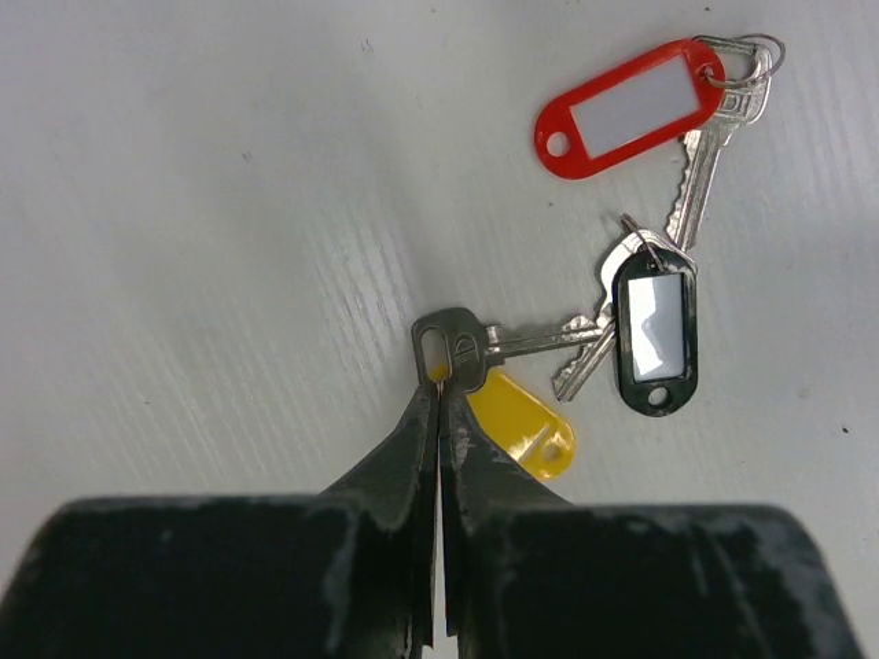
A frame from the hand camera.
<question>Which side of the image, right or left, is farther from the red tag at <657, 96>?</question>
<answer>left</answer>
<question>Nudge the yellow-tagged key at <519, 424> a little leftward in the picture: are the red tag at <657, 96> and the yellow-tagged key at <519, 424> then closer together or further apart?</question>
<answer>further apart</answer>
